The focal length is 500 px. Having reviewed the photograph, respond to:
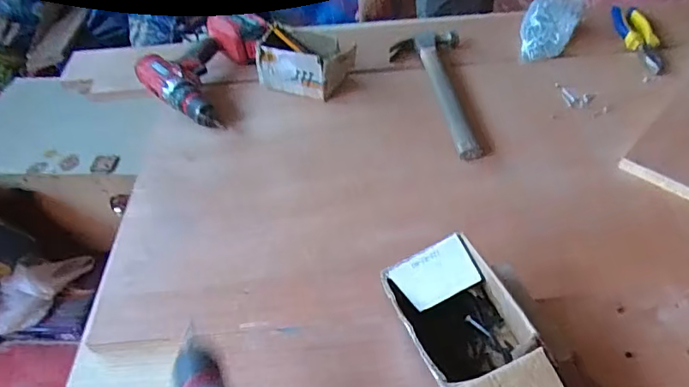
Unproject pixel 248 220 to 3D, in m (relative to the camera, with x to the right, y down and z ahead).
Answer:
(-0.123, 0.035, 0.641)

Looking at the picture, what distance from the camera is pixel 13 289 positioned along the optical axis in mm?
1292

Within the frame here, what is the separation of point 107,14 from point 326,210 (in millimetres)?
1581

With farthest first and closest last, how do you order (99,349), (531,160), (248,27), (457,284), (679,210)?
(248,27) → (531,160) → (679,210) → (99,349) → (457,284)

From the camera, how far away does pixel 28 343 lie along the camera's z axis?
134.8 cm

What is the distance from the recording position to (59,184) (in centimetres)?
128.7

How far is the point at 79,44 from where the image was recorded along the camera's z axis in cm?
181.0

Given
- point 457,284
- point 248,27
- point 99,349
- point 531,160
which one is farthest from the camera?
point 248,27

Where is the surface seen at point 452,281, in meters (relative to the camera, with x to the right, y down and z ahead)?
(0.103, 0.083, 0.476)

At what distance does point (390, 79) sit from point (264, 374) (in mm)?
508

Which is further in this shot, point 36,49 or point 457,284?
point 36,49

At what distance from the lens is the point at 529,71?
84.1 cm

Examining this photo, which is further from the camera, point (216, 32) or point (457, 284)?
point (216, 32)

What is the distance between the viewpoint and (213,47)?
0.854 metres

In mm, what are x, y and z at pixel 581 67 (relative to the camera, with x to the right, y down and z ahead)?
(399, -213, 844)

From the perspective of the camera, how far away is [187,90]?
0.773 meters

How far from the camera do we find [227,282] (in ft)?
1.927

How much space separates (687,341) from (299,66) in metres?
0.604

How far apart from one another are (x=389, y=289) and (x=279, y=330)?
143 millimetres

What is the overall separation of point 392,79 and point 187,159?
348 mm

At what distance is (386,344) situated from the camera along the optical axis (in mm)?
514

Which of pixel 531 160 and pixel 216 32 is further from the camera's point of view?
pixel 216 32

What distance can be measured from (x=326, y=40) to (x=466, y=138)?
0.884ft
